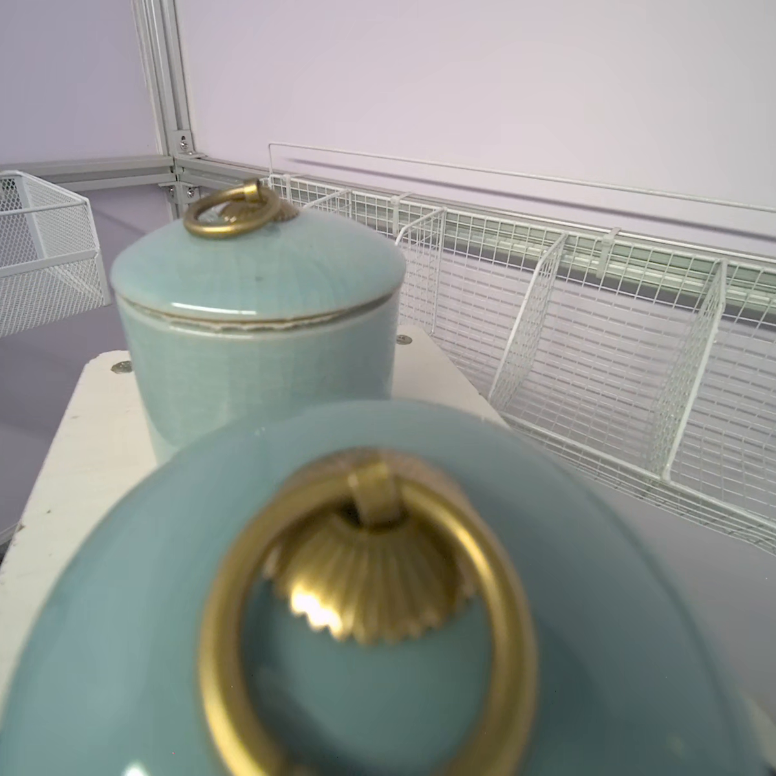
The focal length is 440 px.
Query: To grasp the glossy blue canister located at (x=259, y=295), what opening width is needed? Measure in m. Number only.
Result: 0.074
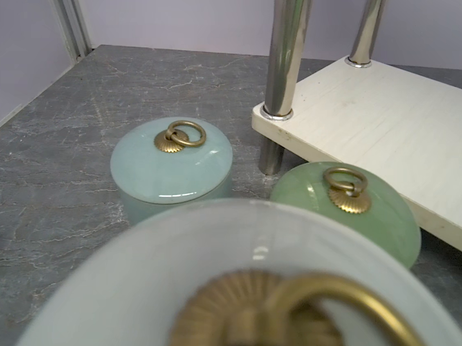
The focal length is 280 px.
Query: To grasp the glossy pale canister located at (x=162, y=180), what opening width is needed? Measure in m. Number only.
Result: 0.077
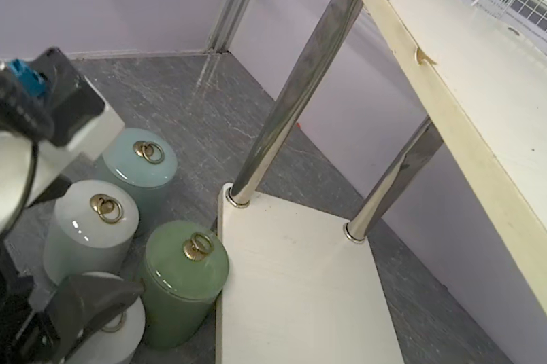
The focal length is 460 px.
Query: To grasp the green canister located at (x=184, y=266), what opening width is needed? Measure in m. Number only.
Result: 0.068
